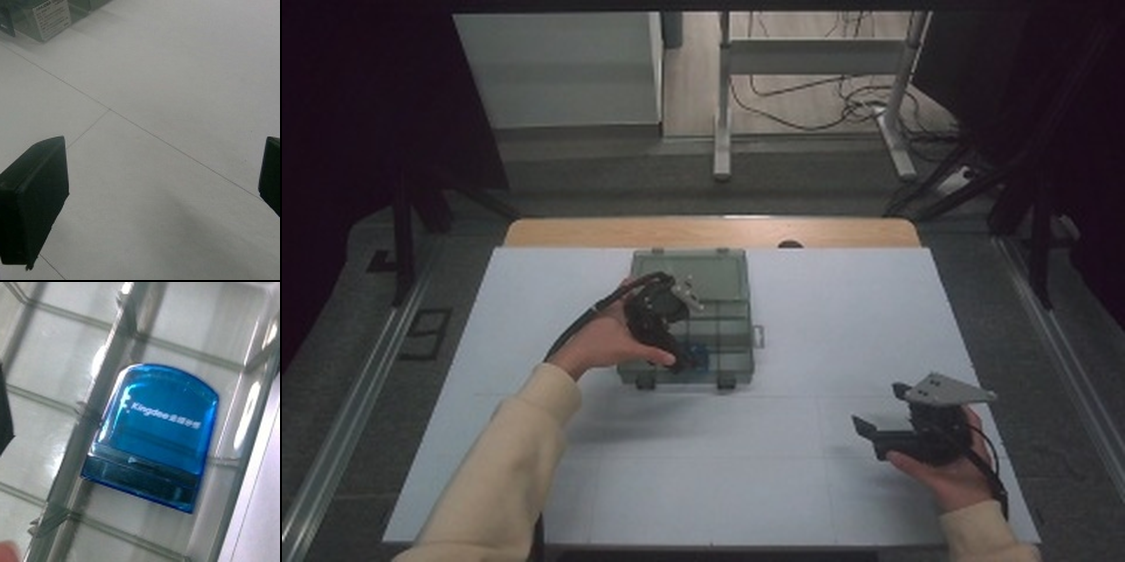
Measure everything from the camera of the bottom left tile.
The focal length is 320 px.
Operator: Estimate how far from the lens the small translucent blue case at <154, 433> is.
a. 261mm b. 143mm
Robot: b. 143mm
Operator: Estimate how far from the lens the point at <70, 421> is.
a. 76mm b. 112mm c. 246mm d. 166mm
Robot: d. 166mm
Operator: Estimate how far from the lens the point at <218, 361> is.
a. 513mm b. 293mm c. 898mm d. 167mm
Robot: d. 167mm
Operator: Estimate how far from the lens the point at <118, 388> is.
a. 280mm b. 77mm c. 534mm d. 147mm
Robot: d. 147mm
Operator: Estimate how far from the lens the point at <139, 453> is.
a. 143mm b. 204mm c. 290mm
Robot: a. 143mm
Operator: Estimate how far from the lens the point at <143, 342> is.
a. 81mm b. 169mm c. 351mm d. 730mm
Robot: b. 169mm
